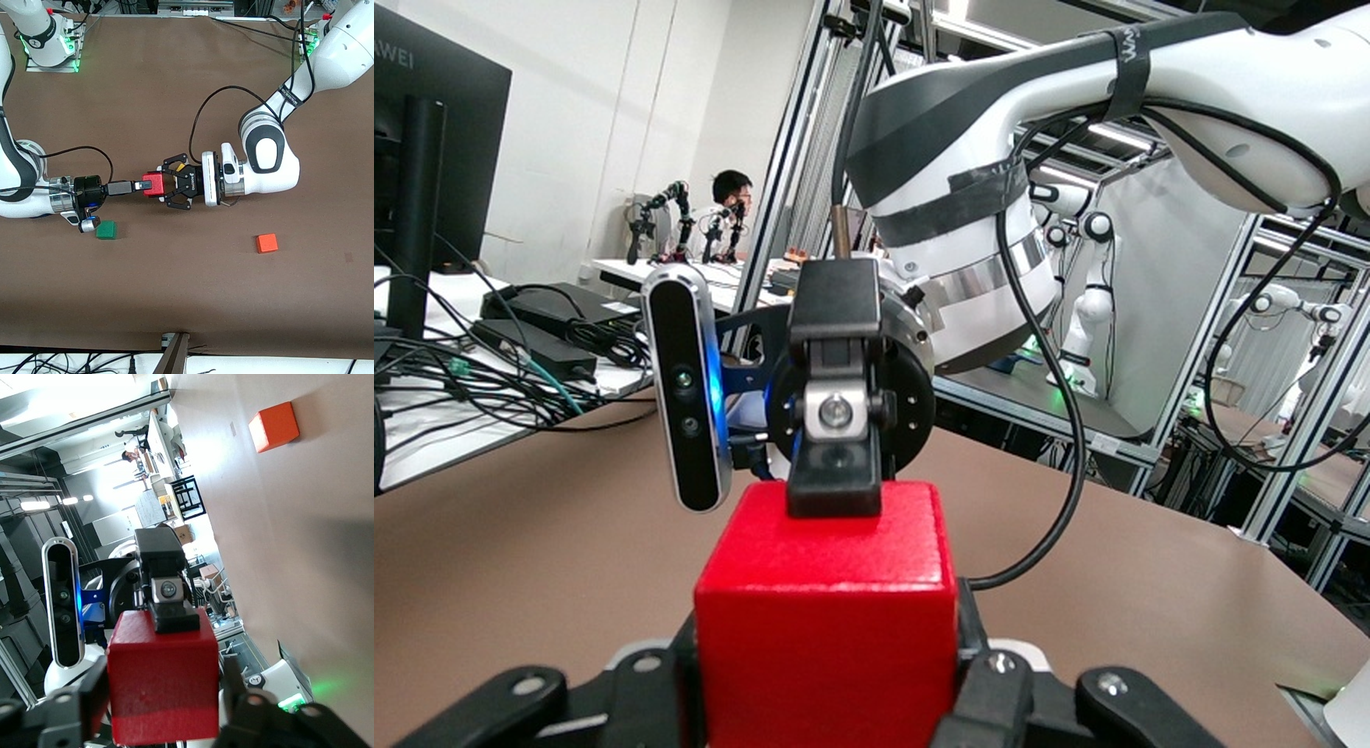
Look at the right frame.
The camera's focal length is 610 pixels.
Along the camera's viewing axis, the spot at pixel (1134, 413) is 2161 millimetres out.
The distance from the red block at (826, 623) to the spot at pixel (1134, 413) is 2254 millimetres.
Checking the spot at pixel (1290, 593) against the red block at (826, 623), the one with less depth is the red block at (826, 623).
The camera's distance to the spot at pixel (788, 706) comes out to 114 millimetres.
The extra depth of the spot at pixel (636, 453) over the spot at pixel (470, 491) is 180 millimetres.
